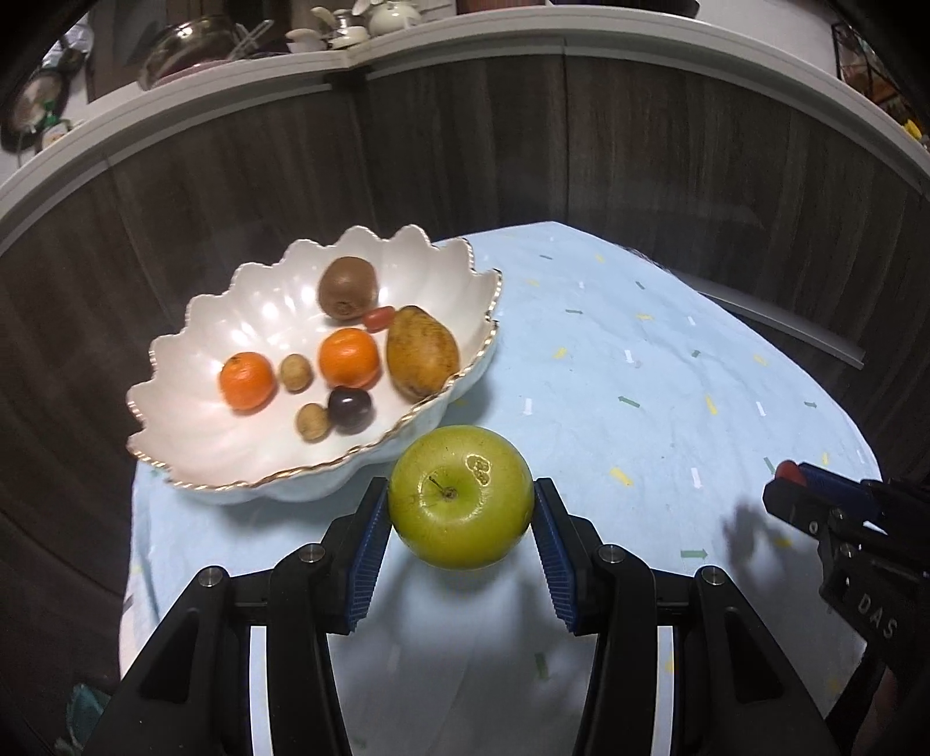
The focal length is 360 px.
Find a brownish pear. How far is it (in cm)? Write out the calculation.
Position in the image: (421, 350)
Edges: (392, 379), (442, 325)
Size in pixels = √((442 - 392)² + (379 - 325)²) = 74 px
Physical size ≈ 4.5 cm
Distance from the camera = focal length × physical size / size in pixels = 360 × 4.5 / 74 = 21.9 cm
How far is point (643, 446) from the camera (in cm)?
19.9
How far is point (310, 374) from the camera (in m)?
0.250
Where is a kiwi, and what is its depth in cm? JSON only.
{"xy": [347, 292], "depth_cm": 28.2}
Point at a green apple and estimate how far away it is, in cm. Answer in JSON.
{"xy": [460, 492], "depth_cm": 9.8}
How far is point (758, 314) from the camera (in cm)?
39.8
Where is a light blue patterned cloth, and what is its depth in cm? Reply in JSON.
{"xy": [660, 413], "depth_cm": 21.5}
